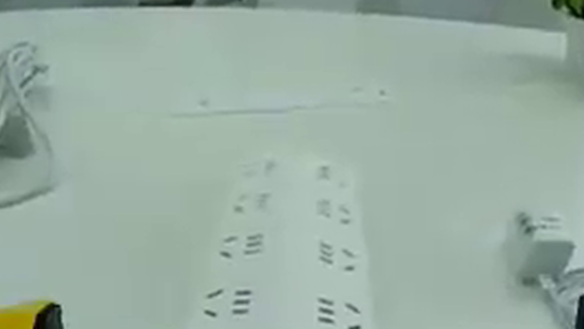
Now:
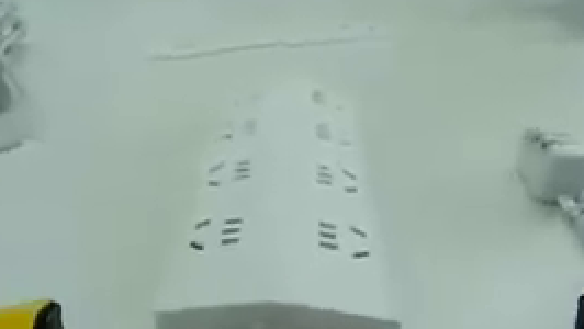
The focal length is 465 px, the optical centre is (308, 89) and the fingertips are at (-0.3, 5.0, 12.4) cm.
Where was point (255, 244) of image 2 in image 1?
[262, 315]
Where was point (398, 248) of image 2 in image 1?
[389, 322]
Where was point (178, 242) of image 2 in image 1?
[193, 308]
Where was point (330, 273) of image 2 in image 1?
out of view
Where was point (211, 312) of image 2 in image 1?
out of view
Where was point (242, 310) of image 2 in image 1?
out of view
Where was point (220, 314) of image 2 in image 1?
out of view
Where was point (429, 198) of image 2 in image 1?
[420, 273]
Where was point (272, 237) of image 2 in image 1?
[277, 309]
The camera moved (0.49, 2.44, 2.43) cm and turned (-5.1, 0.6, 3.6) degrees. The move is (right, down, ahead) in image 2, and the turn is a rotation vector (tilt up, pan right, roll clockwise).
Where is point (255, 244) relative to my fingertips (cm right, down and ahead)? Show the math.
Same point in image 1: (262, 315)
Lens distortion: too large to triangulate
Depth ~ 17.3 cm
Right of the camera ~ -2.0 cm
Down from the camera ~ 6.0 cm
Offset = (right, down, depth) - fingertips = (-2.0, 6.0, 17.3) - (-0.3, 5.0, 12.4) = (-1.7, 1.0, 4.9) cm
Is that point where the fingertips would close? no
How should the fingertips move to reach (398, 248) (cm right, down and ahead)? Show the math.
Same point in image 1: (389, 322)
Lens distortion: too large to triangulate
Depth ~ 22.1 cm
Right of the camera ~ 4.5 cm
Down from the camera ~ 8.0 cm
Offset = (right, down, depth) - fingertips = (4.5, 8.0, 22.1) - (-0.3, 5.0, 12.4) = (4.8, 3.0, 9.7) cm
Is that point where the fingertips would close? no
